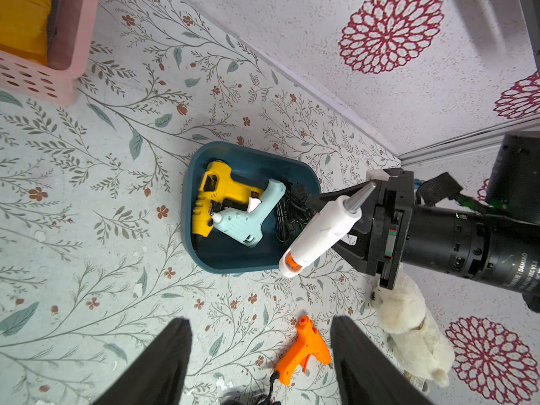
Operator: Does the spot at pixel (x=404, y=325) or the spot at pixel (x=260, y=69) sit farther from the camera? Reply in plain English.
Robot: My answer is the spot at pixel (x=404, y=325).
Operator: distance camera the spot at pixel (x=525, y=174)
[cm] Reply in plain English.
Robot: 16.3 centimetres or so.
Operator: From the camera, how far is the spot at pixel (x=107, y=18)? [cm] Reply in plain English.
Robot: Roughly 28.9 centimetres.
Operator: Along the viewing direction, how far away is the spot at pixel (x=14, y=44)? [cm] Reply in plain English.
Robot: 20.4 centimetres from the camera.
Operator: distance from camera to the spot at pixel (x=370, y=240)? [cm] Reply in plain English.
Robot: Approximately 21.3 centimetres.
